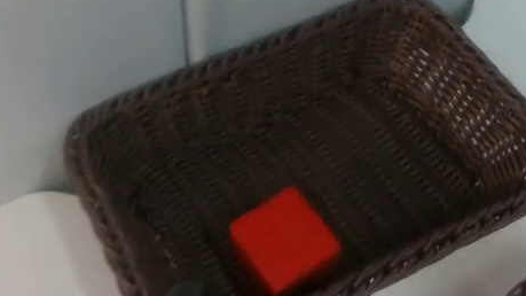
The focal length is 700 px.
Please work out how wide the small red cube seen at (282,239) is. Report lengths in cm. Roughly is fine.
around 5 cm
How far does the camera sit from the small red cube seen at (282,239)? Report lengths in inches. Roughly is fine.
around 17 in
